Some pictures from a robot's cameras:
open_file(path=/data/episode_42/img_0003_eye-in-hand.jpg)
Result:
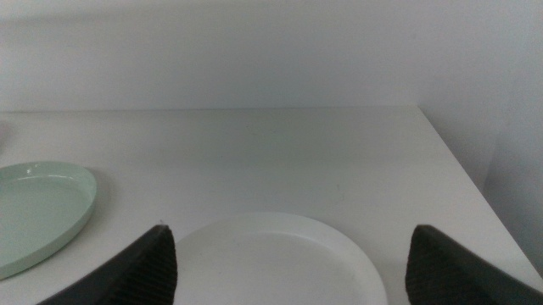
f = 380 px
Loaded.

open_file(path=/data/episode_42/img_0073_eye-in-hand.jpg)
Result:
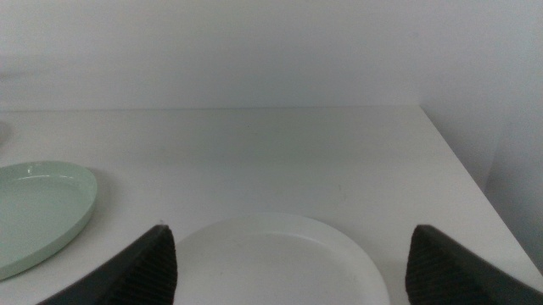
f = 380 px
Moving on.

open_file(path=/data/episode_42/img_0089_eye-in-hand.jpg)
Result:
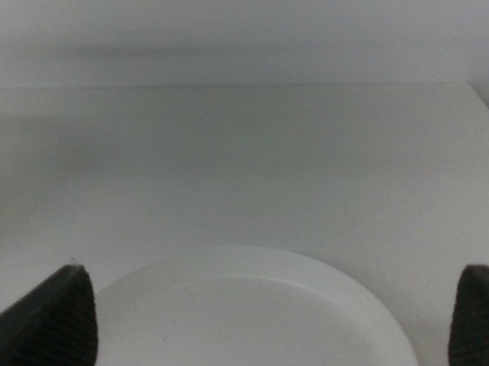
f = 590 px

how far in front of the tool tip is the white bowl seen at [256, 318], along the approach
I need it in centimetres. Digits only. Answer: 17.8
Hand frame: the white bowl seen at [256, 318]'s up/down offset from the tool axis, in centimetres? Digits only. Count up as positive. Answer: -12.7
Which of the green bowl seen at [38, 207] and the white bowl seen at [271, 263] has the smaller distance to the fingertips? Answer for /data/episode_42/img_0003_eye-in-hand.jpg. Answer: white bowl
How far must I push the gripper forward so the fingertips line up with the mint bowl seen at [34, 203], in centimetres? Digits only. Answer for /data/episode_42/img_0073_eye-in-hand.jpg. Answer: 26.9
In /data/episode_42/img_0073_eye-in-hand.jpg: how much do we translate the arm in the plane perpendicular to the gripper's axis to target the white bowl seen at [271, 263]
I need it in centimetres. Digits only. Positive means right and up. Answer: [-0.5, -12.8]
